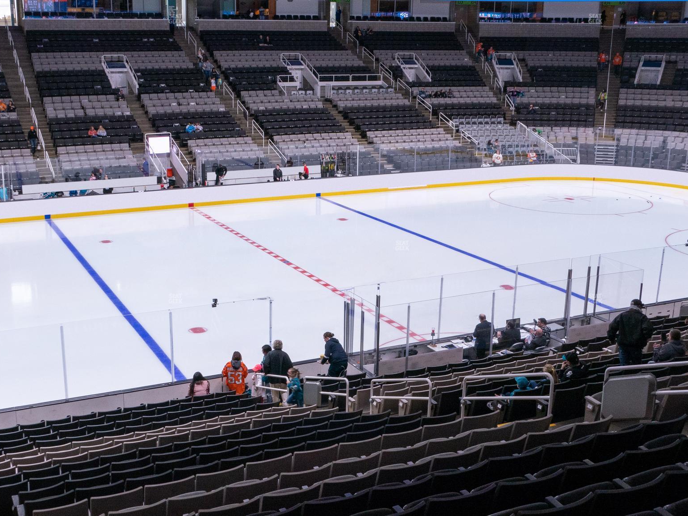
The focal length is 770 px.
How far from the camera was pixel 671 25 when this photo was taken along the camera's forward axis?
131ft

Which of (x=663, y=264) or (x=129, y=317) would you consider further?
(x=663, y=264)

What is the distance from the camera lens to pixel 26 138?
85.3 ft

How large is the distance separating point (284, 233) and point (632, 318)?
12.9 meters

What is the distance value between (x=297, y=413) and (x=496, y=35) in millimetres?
36709

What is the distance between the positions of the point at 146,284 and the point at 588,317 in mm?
8472

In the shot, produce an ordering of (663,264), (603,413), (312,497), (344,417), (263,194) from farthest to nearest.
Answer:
(263,194), (663,264), (344,417), (603,413), (312,497)

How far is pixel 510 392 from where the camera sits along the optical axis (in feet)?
25.3

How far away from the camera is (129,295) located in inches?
584

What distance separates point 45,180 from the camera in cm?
2266

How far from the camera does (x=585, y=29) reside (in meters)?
41.9

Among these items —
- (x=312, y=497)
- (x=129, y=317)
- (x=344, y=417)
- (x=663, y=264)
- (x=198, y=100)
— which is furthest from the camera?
(x=198, y=100)

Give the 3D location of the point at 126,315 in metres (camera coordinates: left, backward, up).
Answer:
(2.68, -9.35, -0.71)

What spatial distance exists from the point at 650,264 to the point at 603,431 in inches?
330

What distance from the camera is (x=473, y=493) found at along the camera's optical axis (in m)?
4.28

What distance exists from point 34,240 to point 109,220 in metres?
3.17

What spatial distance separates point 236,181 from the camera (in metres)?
25.7

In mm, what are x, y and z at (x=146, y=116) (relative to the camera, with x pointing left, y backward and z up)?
(7681, -29558, 5530)

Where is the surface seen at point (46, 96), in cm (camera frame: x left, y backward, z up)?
(1142, -2880, 620)

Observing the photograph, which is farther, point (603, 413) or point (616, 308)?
point (616, 308)

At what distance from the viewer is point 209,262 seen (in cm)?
1745

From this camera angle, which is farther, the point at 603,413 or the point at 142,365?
the point at 142,365

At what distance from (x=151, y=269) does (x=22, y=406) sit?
7.38 m
